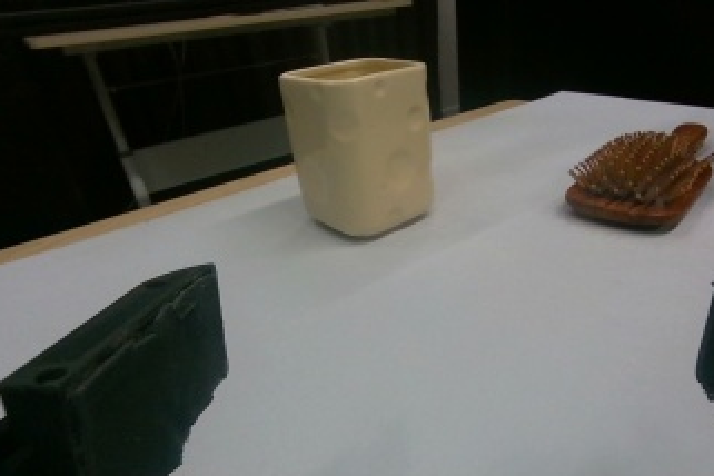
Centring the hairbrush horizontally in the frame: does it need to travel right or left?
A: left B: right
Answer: A: left
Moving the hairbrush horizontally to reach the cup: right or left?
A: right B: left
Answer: B: left
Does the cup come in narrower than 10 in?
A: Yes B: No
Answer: A: Yes
